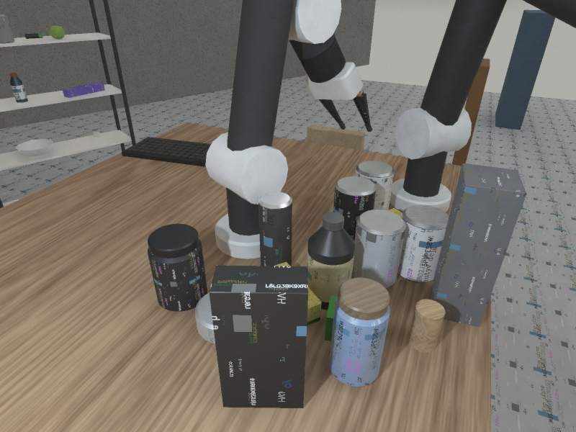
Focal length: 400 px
Depth reading at the box seen at column 477, row 240?
A: 506 mm
B: 853 mm
A

how about the cylinder seen at column 426, row 325, is it farther than 970 mm from the camera
A: Yes
B: No
B

Is the camera more than 200 mm away from pixel column 189, row 267?
A: Yes
B: No
A

Which object lies further away from the lens, pixel column 286, row 272 or the can seen at column 353, row 200?
A: the can seen at column 353, row 200
B: pixel column 286, row 272
A

Who's farther from the camera here, pixel column 114, row 166 or pixel column 433, row 342?
A: pixel column 114, row 166
B: pixel column 433, row 342
A

I need to know which of pixel column 96, row 207 and pixel column 441, row 94 is farther from the camera.
A: pixel column 441, row 94
B: pixel column 96, row 207
B

Estimate the distance that separates the box seen at column 477, row 240 and the cylinder seen at column 426, row 325.
A: 75 mm
B: 126 mm
B

What is the distance between the camera and pixel column 369, row 204?
A: 1503 mm
B: 703 mm
B

